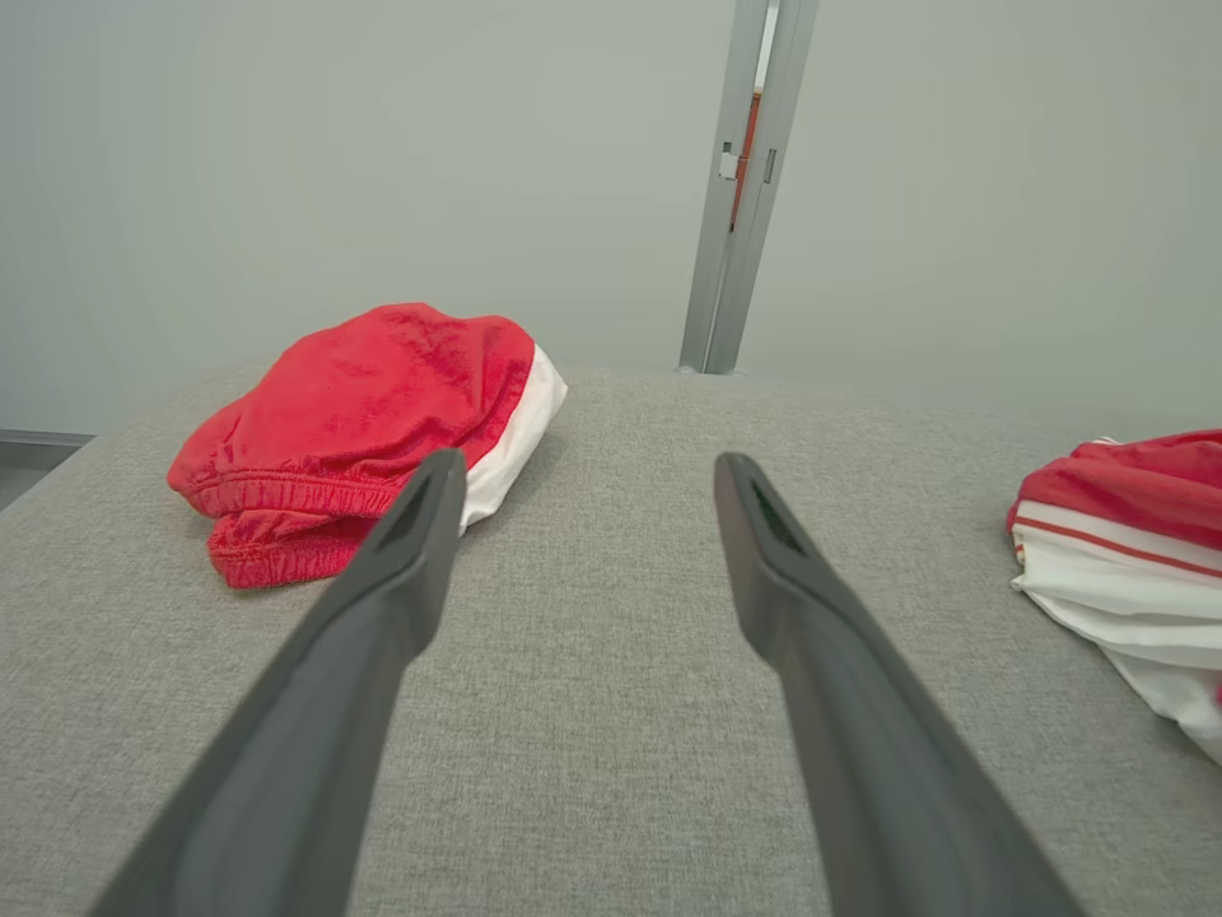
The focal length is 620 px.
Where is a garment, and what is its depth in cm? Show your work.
Pixel: (409, 383)
Endpoints: (195, 508), (551, 365)
Span in the image = sqrt((551 - 195)^2 + (508 - 365)^2) = 384 px
True span ≈ 17.6 cm
Depth = focal length * true span / span in the image = 620 * 17.6 / 384 = 28.4 cm
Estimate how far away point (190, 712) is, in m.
0.21
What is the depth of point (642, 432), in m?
0.37
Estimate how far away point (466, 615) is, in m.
0.25
